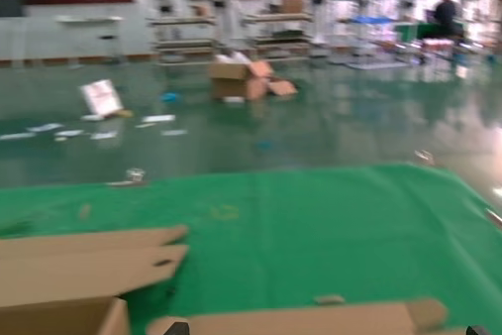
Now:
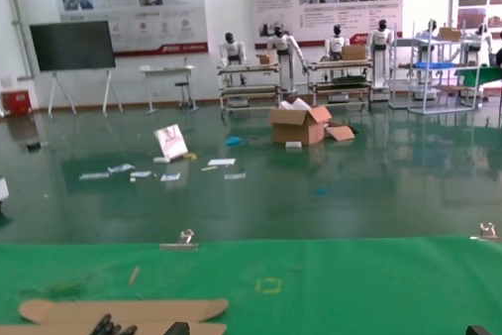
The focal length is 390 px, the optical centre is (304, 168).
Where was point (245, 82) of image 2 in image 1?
[179, 36]
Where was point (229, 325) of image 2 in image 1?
[191, 245]
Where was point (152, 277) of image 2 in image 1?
[104, 211]
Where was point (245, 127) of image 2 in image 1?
[181, 83]
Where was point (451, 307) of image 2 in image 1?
[395, 219]
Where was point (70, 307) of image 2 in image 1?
[19, 242]
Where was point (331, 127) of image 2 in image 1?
[272, 82]
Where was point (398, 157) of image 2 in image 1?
[338, 111]
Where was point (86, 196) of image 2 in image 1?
[8, 158]
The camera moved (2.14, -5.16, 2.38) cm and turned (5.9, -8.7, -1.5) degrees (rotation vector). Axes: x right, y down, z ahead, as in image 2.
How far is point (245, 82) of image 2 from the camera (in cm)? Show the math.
Match in image 1: (179, 36)
Lens distortion: small
With the camera's turn undone = (179, 36) rotated by (-5.9, 8.7, 1.5) degrees = (247, 81)
Disparity in x = 247 − 245 = 2 px, too small to triangulate
Depth ≈ 674.3 cm
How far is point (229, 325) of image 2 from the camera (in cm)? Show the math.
Match in image 1: (191, 245)
Lens distortion: small
With the camera's turn undone = (191, 245) rotated by (-5.9, 8.7, 1.5) degrees = (249, 282)
Disparity in y = 282 − 325 = -43 px
Pixels from centre = 282 − 168 = 114 px
Depth = (focal length × move down − pixels from centre × move ahead) / disparity = (390 × (-5.16) − 114 × 2.38) / (-43) = (-2012.4 − 271.32) / (-43) = -2283.72 / (-43) = 53.1 cm
